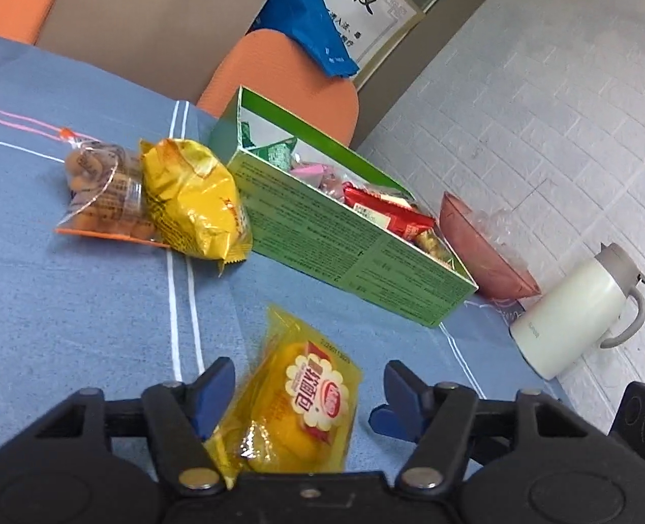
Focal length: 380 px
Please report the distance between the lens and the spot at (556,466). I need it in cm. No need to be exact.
5 centimetres.

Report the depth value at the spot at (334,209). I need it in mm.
268 millimetres.

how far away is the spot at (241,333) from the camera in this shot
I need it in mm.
209 millimetres.

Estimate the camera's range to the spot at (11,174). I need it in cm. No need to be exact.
17 centimetres.

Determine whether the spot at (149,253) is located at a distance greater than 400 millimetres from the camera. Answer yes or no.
No.

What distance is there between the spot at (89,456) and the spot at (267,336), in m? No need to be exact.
0.17 metres.

